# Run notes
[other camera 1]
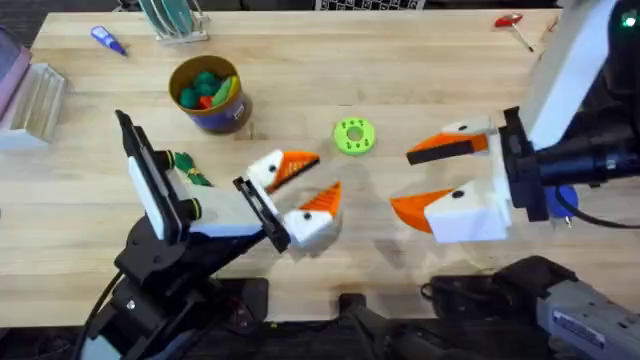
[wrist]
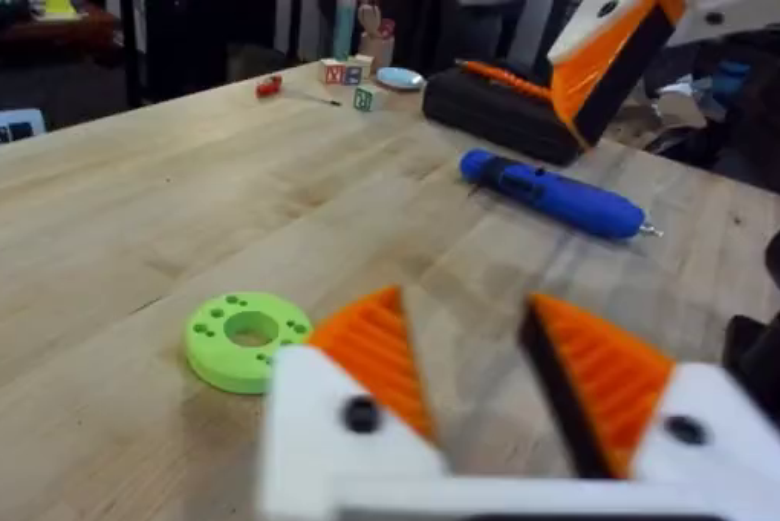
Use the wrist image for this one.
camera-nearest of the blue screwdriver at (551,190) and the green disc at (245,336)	the green disc
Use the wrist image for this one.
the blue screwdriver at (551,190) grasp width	4.8 cm
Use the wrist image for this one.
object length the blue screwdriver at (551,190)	20.4 cm
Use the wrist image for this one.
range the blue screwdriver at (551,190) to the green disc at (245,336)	39.1 cm
